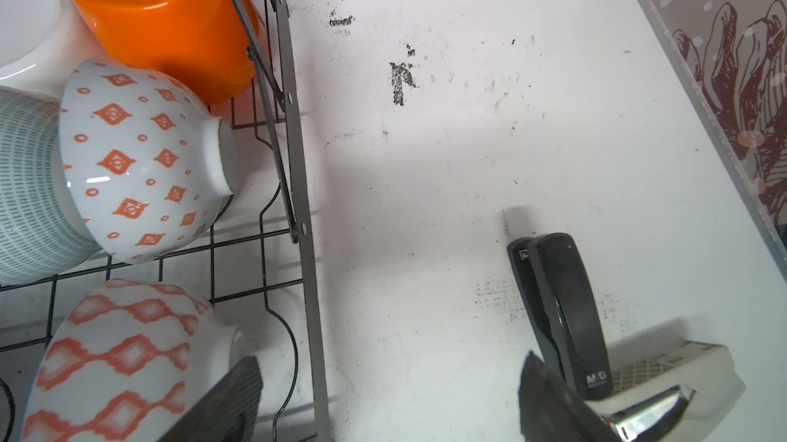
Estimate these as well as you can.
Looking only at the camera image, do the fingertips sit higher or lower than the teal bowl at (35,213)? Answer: lower
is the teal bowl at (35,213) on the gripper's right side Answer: no
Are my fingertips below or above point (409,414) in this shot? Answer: above
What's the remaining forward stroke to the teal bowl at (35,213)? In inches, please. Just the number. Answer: 3.2
